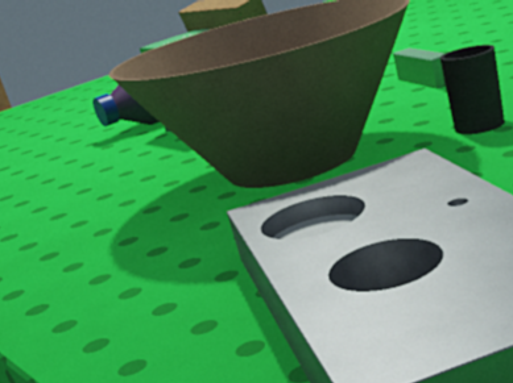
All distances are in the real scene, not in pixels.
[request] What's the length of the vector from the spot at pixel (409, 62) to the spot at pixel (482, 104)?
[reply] roughly 7.6 inches
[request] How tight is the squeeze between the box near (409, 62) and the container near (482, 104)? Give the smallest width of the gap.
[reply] roughly 4.6 inches
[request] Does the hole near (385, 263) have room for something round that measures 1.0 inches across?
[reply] yes
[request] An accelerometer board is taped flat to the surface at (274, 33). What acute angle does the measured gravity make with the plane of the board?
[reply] roughly 30°
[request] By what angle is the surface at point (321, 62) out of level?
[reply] roughly 60°
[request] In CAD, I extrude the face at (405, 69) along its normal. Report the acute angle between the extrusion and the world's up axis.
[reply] roughly 90°
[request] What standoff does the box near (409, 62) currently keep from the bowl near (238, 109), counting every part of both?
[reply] roughly 3.7 inches
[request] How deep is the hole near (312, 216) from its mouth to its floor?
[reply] roughly 0.4 inches
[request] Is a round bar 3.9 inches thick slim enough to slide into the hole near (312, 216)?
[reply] no
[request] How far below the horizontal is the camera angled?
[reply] roughly 17°
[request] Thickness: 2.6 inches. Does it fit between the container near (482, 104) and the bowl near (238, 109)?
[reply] no
